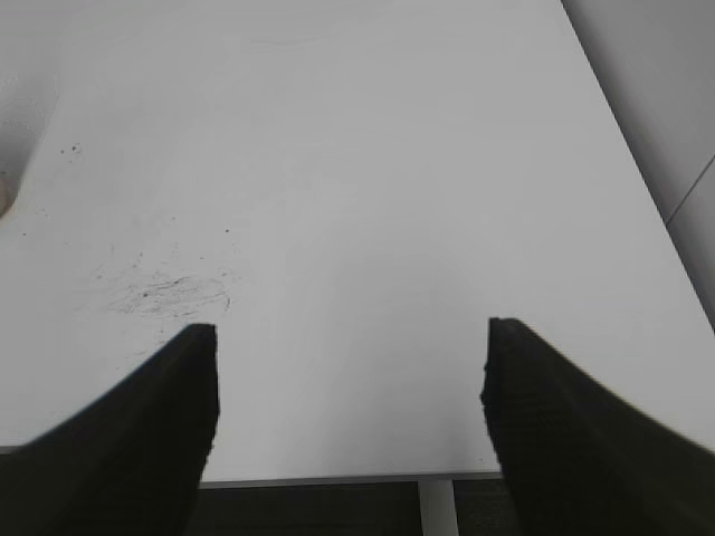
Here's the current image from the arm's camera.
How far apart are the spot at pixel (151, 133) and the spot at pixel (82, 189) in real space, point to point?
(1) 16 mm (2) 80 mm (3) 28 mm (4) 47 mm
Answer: 2
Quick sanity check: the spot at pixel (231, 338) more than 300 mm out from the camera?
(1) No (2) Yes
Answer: 2
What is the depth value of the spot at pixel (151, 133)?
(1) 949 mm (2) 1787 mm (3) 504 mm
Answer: 3
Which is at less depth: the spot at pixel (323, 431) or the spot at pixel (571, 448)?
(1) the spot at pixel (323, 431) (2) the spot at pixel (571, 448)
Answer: 2
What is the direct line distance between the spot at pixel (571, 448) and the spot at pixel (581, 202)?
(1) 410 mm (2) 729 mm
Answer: 1
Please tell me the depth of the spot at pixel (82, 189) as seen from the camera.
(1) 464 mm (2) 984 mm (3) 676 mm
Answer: 1
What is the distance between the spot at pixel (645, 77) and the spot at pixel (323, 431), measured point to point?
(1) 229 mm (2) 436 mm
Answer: 2
